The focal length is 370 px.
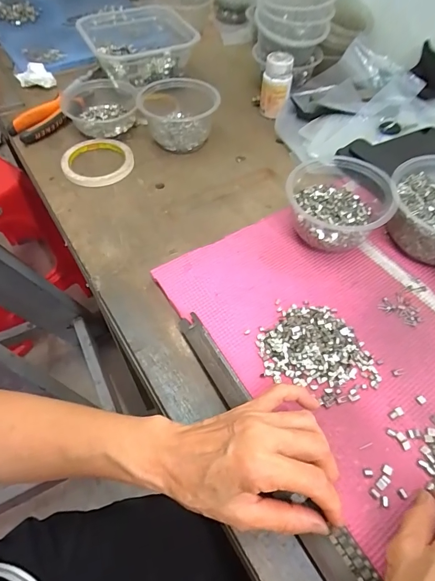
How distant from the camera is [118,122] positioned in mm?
537

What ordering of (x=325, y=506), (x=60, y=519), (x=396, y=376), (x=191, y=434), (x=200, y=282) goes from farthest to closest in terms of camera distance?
1. (x=60, y=519)
2. (x=200, y=282)
3. (x=396, y=376)
4. (x=191, y=434)
5. (x=325, y=506)

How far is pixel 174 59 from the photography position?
1.976 ft

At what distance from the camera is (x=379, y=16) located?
2.145 feet

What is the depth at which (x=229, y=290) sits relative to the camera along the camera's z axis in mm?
391

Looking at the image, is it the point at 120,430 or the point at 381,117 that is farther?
the point at 381,117

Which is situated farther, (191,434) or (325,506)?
(191,434)

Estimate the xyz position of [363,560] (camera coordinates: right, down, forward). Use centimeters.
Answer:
(10.0, 18.5, 25.3)

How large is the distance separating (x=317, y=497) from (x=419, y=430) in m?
0.128

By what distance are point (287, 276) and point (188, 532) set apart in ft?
1.040

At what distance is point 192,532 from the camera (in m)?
0.429

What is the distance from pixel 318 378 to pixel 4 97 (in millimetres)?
665

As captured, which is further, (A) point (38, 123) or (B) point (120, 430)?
(A) point (38, 123)

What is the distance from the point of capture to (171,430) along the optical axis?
0.290 meters

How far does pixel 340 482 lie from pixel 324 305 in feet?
0.535

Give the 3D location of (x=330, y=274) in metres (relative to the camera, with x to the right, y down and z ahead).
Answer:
(0.125, -0.018, 0.409)

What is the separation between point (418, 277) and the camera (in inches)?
16.08

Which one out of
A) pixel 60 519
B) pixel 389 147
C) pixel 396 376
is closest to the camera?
pixel 396 376

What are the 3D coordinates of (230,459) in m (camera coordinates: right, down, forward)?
(0.009, 0.111, 0.244)

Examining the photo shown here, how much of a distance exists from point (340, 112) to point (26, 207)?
0.773 metres

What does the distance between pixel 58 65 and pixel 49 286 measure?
455 mm

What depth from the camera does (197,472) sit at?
253 mm

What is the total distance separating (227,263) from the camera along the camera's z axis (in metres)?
0.410
